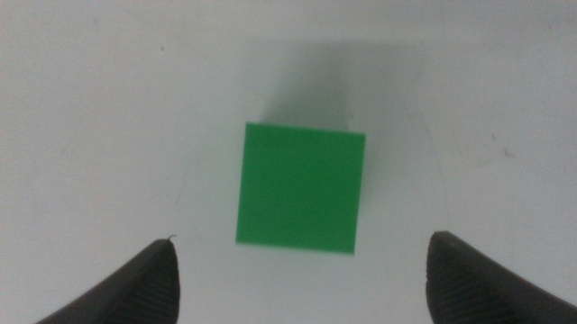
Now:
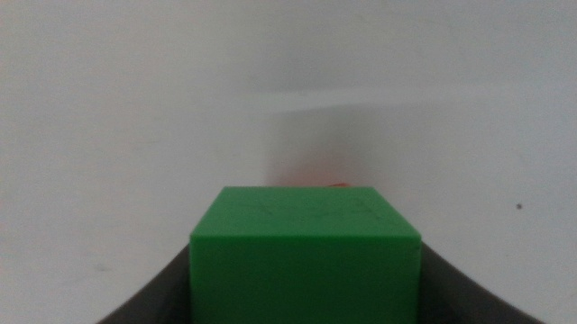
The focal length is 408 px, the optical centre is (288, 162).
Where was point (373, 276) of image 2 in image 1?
moved
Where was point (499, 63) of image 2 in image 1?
out of view
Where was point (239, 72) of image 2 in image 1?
out of view
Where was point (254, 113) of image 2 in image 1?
out of view
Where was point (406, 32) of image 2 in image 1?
out of view
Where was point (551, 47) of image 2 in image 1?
out of view
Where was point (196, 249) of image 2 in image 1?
on the gripper
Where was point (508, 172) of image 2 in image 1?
out of view
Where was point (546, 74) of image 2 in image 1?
out of view
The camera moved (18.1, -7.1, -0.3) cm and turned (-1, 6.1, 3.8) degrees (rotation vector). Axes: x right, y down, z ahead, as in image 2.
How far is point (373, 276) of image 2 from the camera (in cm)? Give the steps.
Match in image 1: it moved, so can't triangulate
Depth by eye ≈ 10.2 cm
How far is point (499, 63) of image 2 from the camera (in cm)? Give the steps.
Match in image 1: out of view, so can't triangulate
Depth by eye ≈ 25.0 cm
